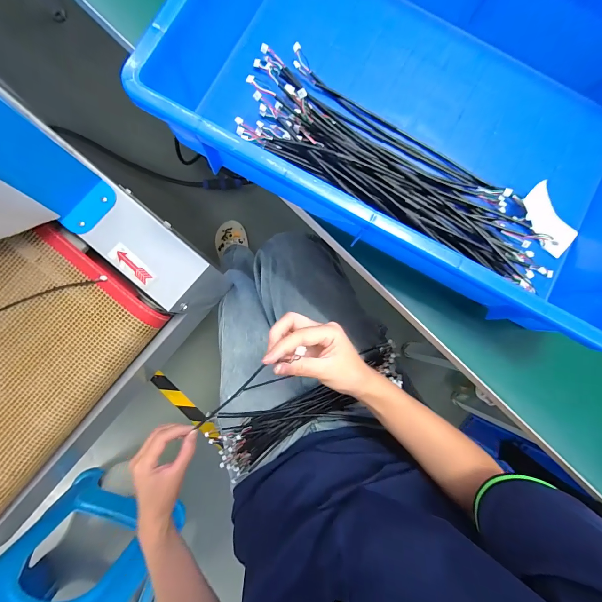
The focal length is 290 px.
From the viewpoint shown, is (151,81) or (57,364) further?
(57,364)

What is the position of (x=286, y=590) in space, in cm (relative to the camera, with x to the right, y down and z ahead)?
(-1.3, 26.7, 27.0)

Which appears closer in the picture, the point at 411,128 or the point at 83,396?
the point at 411,128

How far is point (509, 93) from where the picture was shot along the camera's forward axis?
31.7cm

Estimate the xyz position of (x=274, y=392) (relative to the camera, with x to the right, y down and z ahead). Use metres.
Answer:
(-0.045, 0.153, 0.493)

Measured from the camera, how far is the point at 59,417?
40.8 centimetres

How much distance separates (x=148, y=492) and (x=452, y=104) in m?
0.543

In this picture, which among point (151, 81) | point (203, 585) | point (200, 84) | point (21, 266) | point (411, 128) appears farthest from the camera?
point (21, 266)

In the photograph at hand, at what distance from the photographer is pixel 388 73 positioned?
31.1 cm

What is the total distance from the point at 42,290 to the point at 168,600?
41.7 centimetres

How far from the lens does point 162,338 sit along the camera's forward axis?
462mm

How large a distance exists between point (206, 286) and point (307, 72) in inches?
11.98

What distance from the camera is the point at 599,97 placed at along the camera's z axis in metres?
0.307

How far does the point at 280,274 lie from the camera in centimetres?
47.1

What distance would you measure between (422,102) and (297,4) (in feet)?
0.531

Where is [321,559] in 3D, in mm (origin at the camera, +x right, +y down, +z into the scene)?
(20, 248, 280)

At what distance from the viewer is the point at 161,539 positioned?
0.338 meters

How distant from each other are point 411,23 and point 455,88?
8.3cm

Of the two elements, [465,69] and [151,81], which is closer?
[151,81]

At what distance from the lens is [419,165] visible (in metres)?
0.299

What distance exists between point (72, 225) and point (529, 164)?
55.5cm

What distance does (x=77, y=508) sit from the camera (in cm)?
79.1

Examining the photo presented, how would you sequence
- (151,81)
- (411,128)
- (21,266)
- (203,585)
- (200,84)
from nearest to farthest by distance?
(151,81) → (200,84) → (411,128) → (203,585) → (21,266)
